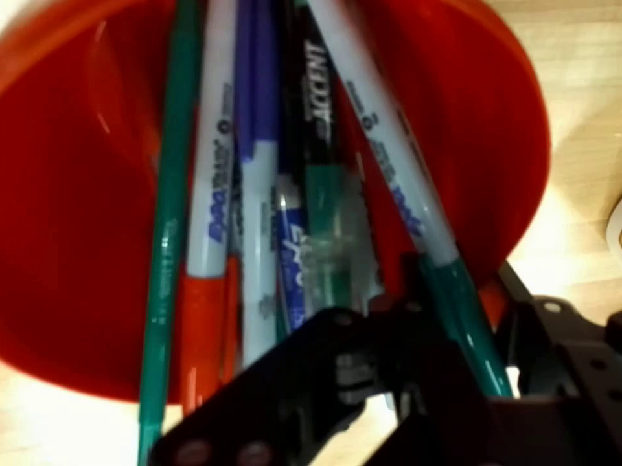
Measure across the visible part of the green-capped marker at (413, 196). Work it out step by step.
Actual size ~ 1.2 cm
Opposite edges: (396, 204), (434, 188)
Size in the image = sqrt((434 - 396)**2 + (204 - 188)**2) = 41 px
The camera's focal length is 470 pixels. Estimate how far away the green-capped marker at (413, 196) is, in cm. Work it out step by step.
Depth = focal length * actual size / size in the image = 470 * 1.2 / 41 = 13.8 cm
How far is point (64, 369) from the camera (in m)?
0.135
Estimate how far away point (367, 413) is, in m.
0.362
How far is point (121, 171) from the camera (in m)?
0.166
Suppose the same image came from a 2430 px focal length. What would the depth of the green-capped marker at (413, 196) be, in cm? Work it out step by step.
Depth = focal length * actual size / size in the image = 2430 * 1.2 / 41 = 71.1 cm
